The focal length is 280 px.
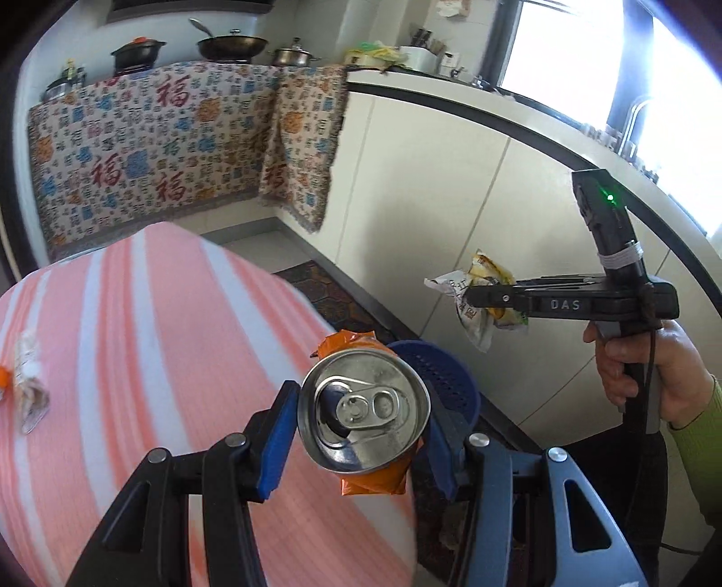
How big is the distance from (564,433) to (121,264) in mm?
996

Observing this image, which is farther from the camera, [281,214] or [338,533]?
[281,214]

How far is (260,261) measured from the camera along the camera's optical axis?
43.41 inches

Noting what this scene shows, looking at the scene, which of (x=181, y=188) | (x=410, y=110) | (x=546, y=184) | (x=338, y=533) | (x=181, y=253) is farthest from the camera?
(x=181, y=188)

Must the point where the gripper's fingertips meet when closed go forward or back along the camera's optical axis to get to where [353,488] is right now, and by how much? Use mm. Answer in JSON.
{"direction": "back", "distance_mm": 25}

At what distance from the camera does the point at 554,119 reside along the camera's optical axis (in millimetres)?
321

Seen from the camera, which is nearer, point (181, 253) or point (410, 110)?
point (181, 253)

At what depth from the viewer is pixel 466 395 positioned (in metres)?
0.549

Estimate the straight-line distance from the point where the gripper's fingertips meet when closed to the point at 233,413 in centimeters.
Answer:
12.8

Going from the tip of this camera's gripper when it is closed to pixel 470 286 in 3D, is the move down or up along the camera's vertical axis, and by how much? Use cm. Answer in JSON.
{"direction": "up", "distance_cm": 5.4}

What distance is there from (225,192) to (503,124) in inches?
39.02

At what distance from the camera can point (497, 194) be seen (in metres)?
0.505

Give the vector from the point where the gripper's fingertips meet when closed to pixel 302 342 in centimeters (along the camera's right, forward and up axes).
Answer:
(-5.3, 13.6, 0.4)

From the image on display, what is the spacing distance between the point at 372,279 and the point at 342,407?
817 millimetres

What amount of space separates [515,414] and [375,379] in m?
0.734

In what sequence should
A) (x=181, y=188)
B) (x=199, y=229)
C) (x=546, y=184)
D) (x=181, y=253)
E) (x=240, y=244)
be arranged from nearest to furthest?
(x=181, y=253), (x=546, y=184), (x=181, y=188), (x=199, y=229), (x=240, y=244)

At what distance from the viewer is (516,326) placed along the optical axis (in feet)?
0.677

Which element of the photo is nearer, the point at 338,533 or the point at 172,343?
the point at 338,533

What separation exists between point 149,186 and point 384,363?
104.3cm

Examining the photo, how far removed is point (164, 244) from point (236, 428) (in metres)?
0.296

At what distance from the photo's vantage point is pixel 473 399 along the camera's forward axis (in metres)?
0.517

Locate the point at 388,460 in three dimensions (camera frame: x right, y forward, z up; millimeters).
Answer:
(12, 94, -57)

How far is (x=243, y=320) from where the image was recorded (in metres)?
0.267

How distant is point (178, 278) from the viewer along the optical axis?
0.938 feet

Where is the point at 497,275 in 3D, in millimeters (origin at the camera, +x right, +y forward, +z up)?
(117, 206, 29)

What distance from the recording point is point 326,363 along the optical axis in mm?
116

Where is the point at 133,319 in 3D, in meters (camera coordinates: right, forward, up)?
(-0.238, 0.225, -0.009)
